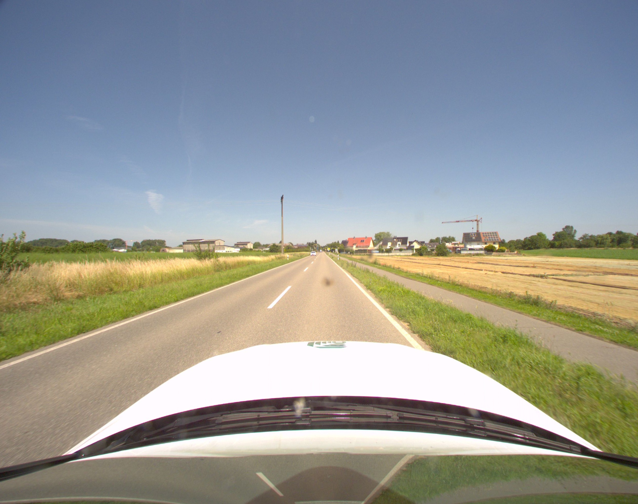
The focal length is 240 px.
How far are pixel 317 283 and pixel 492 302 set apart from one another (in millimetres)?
7147

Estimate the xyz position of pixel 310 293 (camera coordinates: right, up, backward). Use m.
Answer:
(-0.48, -1.53, -8.62)

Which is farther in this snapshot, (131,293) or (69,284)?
(69,284)

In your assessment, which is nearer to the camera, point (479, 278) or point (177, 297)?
point (177, 297)

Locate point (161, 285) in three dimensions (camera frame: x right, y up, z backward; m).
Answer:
(-7.74, -1.65, -11.43)

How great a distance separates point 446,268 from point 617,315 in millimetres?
21544

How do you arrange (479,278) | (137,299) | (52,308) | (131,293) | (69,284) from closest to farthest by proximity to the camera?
(52,308)
(137,299)
(131,293)
(69,284)
(479,278)

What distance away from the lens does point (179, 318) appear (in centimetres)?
568

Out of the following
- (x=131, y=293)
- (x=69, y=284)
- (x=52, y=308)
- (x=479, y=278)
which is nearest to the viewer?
(x=52, y=308)

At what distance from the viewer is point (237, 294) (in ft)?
29.0

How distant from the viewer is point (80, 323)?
5092mm

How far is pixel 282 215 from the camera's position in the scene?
4519cm

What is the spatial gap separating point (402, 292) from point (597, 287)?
14.3m

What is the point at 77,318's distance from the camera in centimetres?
545

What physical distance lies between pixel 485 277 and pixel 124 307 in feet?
69.6

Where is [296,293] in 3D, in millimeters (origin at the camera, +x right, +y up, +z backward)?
(-963, -1546, -8662)

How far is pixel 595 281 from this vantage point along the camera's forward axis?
1634 cm

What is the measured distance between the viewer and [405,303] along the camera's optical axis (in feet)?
20.6

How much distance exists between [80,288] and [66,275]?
2235 millimetres

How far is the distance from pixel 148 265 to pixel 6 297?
6.22m

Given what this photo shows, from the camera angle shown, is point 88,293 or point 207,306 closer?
point 207,306

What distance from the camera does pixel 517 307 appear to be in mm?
8227

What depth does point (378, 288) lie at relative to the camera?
890 cm
